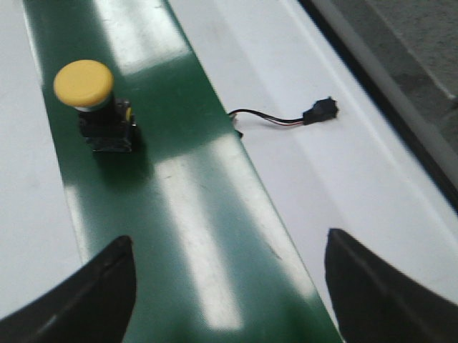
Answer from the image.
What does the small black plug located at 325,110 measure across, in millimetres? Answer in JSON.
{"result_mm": 22}

